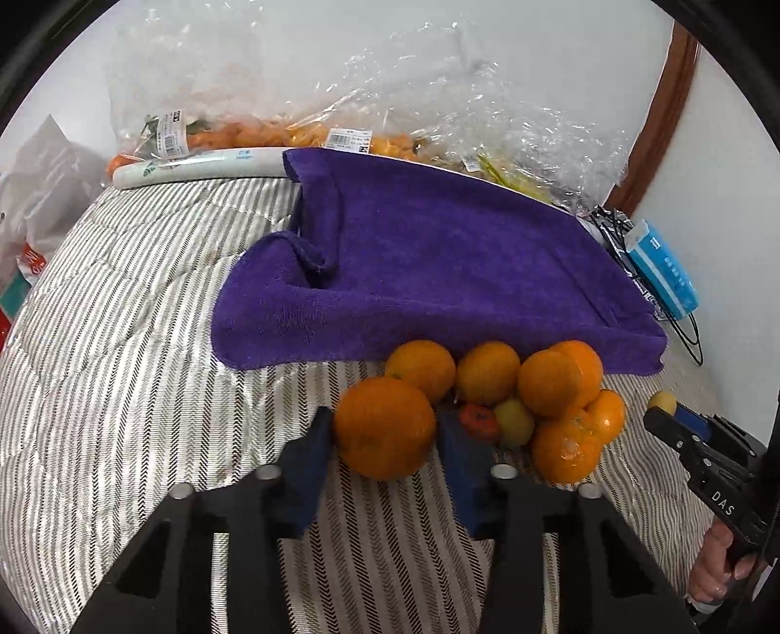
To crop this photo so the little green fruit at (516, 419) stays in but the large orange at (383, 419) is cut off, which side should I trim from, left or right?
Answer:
left
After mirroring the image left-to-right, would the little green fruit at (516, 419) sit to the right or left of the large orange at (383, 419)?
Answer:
left
